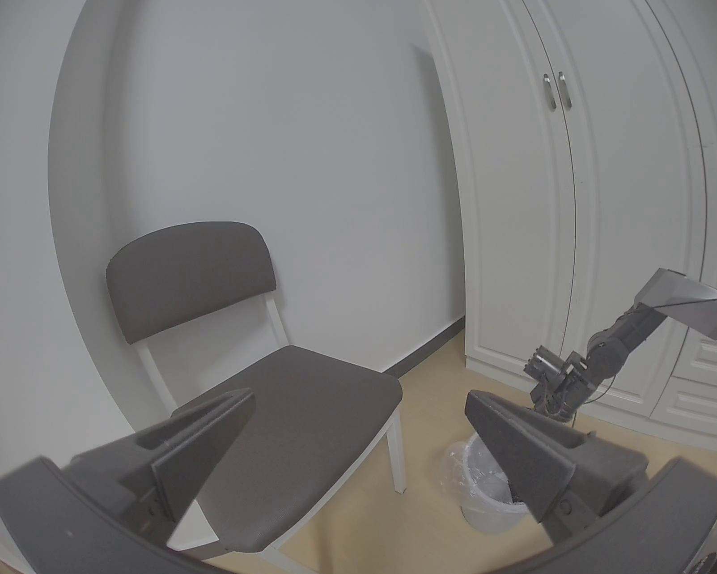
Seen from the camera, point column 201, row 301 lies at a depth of 17.7 inches.
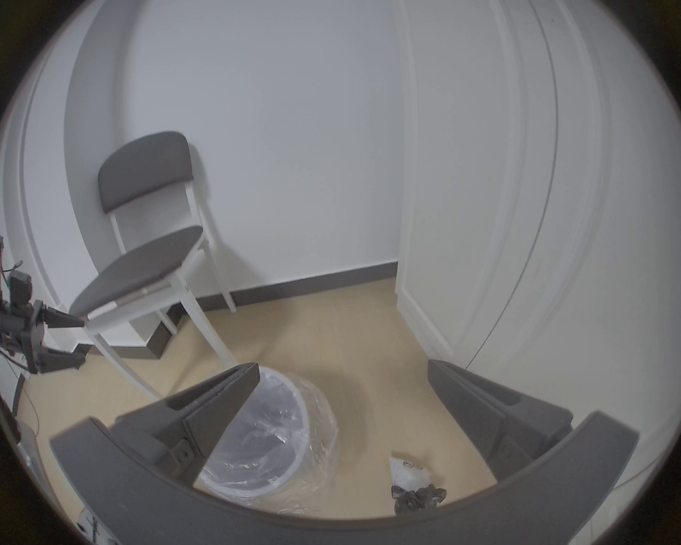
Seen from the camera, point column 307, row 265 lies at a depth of 32.0 inches.
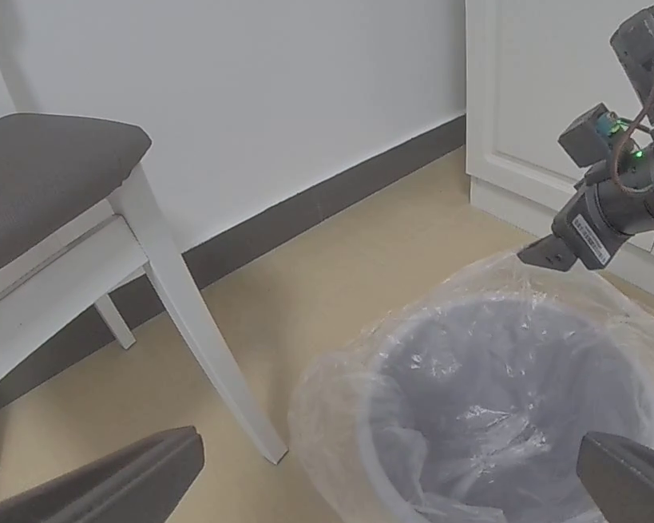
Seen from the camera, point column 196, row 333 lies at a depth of 14.0 inches.
